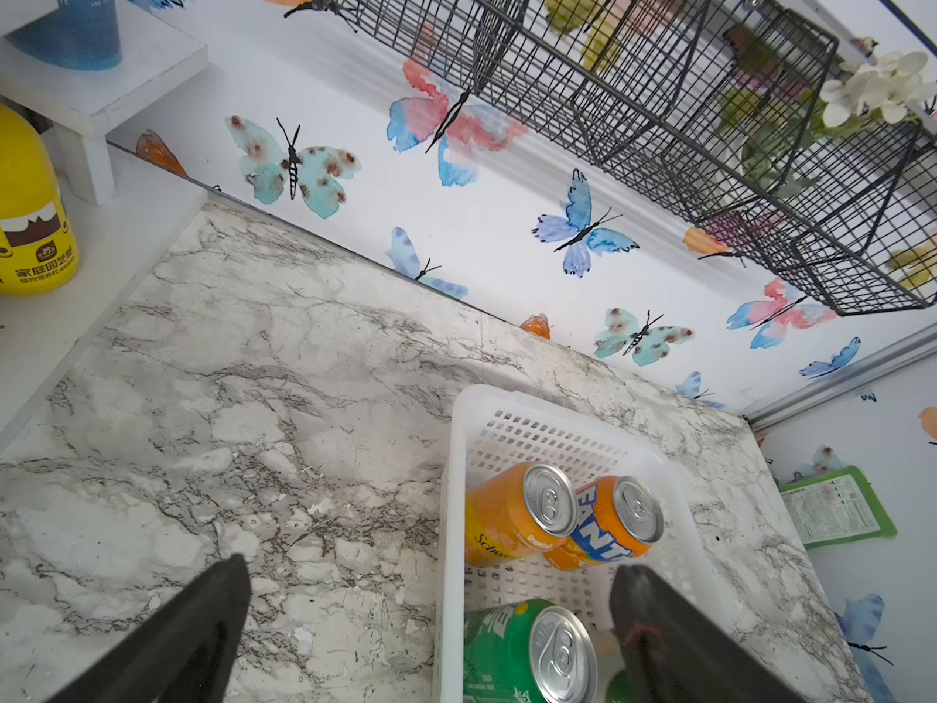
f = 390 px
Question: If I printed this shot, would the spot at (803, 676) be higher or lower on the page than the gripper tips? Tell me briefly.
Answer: In the shot, the spot at (803, 676) appears lower than the gripper tips.

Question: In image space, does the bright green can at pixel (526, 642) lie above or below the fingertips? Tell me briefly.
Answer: In the image, the bright green can at pixel (526, 642) is below the fingertips.

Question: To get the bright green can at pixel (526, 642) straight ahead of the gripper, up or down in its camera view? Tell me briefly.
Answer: I'd say down.

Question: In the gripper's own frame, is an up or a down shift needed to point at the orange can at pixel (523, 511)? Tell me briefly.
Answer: It's down in the gripper's frame.

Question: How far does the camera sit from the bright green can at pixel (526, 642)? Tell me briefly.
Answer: Roughly 9.5 inches from the viewpoint.

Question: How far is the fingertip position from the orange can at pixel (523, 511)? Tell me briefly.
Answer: Something like 8.5 inches.

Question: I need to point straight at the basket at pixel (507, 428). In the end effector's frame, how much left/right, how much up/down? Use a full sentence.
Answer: It's 3.0 inches right and 5.6 inches down in the gripper's frame.

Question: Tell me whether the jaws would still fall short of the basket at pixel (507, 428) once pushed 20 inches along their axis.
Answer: Nope

